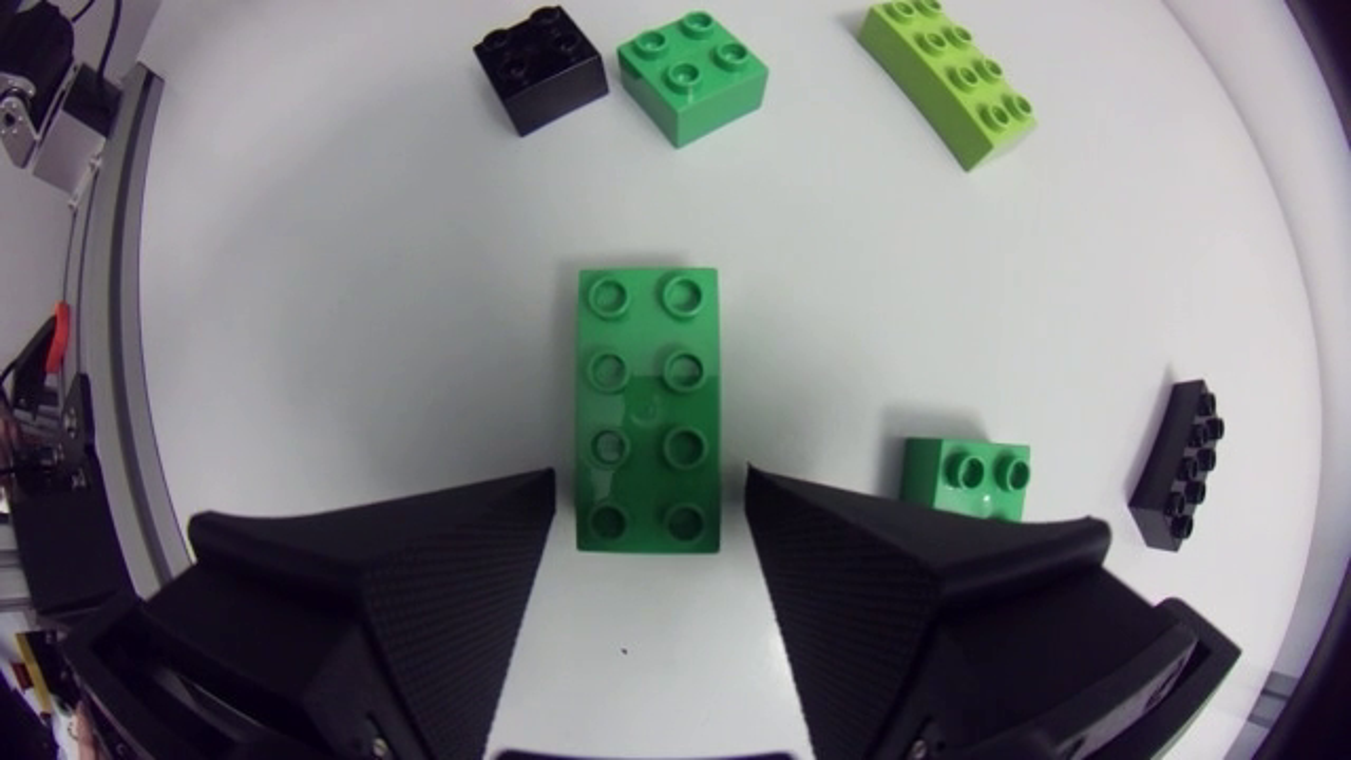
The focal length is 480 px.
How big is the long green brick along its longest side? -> 62 millimeters
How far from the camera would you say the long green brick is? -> 101 millimeters
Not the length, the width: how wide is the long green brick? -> 31 millimeters
